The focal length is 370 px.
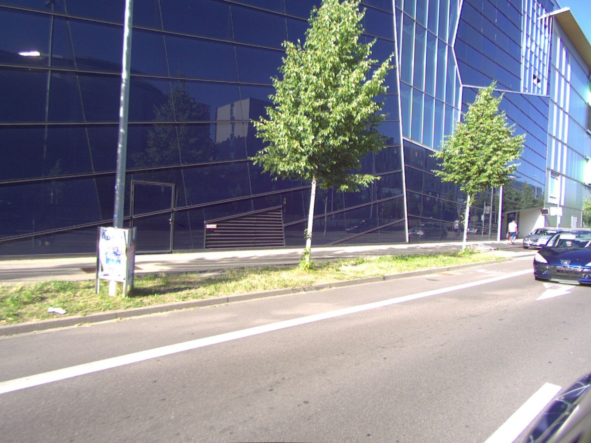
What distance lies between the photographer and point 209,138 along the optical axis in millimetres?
12438

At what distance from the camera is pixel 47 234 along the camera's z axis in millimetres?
9275

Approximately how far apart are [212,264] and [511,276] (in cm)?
893

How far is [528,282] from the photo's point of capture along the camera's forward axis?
10.5 metres

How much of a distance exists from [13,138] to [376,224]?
15649mm

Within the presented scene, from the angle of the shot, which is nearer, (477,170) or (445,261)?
(445,261)

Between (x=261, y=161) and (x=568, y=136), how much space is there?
4976 cm

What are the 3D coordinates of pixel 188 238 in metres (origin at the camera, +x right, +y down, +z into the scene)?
(-3.58, 0.55, 12.02)

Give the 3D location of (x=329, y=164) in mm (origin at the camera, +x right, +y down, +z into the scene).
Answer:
(961, -1566, 10540)

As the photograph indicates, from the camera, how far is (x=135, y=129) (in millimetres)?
10763

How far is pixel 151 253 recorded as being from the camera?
11.1 meters

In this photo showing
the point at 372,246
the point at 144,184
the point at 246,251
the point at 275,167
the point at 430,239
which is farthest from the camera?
the point at 430,239

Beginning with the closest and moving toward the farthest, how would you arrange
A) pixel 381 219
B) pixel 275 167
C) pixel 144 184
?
pixel 275 167
pixel 144 184
pixel 381 219

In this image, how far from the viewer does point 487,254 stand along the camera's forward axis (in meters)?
17.4

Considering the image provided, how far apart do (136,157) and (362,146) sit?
22.0 feet

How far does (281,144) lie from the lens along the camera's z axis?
9.56m

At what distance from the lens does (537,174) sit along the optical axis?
1487 inches

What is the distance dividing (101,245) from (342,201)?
1254 cm

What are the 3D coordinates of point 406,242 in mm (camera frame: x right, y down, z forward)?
(6302, 1167, 21400)

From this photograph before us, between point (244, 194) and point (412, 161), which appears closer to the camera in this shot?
point (244, 194)

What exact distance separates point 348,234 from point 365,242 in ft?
4.82

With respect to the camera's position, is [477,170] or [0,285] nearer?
[0,285]

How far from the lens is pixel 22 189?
29.0 feet
